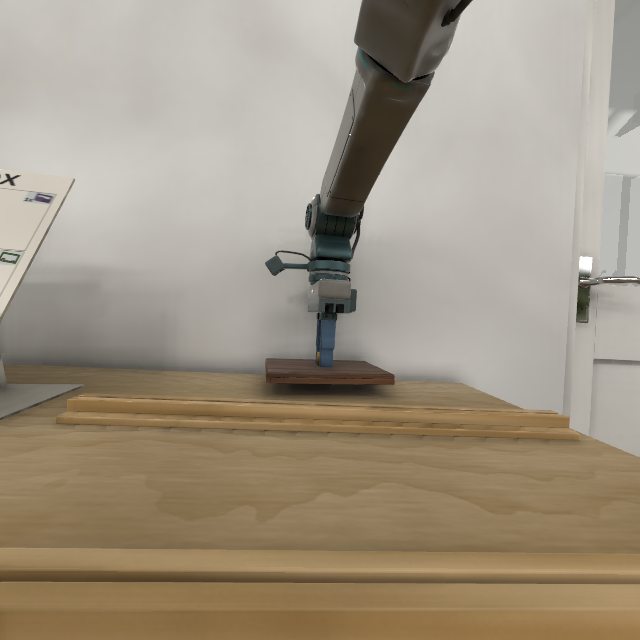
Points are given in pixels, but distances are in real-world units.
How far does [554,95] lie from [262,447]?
2.715ft

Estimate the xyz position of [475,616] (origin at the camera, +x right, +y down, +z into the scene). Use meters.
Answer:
(0.050, 0.096, 0.098)

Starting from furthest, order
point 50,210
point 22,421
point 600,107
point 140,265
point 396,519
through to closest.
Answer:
point 600,107, point 140,265, point 50,210, point 22,421, point 396,519

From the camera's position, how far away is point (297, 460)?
23.4 centimetres

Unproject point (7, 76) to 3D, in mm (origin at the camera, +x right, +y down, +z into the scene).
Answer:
(-560, -437, 544)

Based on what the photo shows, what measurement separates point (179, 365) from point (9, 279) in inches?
11.86

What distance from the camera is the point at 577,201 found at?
61.9 cm

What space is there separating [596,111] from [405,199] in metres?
0.529

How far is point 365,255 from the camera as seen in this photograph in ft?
1.911

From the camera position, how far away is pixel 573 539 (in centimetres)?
16.2

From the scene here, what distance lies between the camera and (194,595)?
97 mm

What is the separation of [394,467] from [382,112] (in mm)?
316

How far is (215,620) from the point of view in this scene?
9.4 centimetres

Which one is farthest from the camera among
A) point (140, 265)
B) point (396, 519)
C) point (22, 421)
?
point (140, 265)

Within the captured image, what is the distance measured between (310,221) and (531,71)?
563mm

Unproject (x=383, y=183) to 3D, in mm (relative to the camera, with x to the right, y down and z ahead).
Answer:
(122, -262, 583)

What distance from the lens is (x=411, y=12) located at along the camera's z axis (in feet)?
0.689

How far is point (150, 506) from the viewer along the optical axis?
6.71 inches

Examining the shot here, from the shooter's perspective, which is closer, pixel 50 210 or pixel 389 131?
pixel 389 131

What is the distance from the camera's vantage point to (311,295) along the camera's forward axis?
496mm

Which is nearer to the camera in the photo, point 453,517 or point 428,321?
point 453,517

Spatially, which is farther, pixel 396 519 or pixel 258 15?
pixel 258 15

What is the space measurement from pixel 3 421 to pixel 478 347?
26.90 inches
